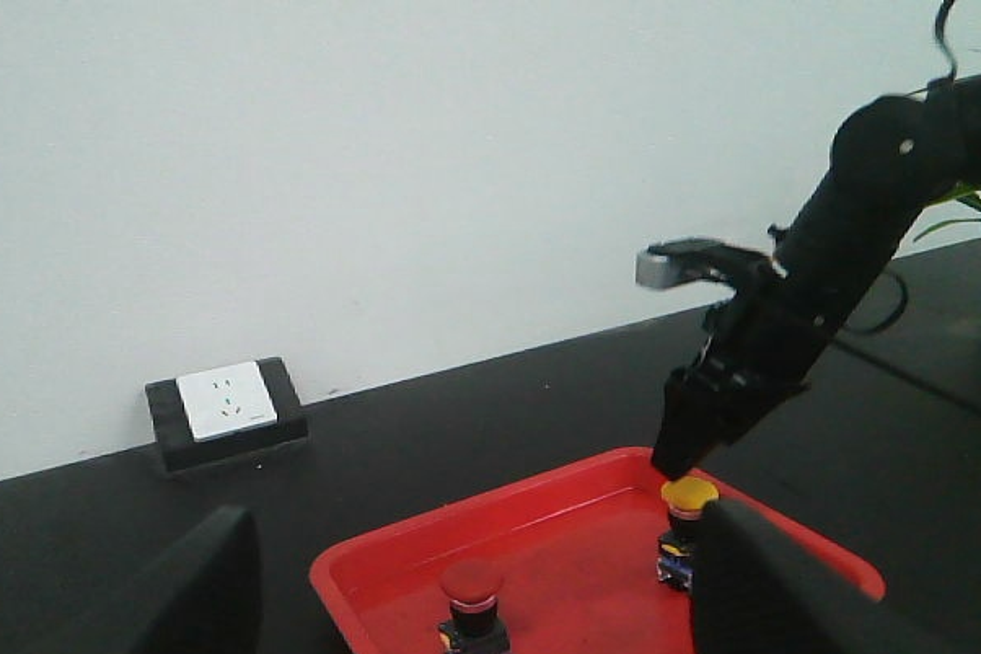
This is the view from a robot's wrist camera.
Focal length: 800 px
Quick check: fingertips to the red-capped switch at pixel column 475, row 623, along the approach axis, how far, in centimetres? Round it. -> 29
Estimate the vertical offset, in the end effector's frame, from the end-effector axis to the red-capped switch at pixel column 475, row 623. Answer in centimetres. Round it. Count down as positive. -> 25
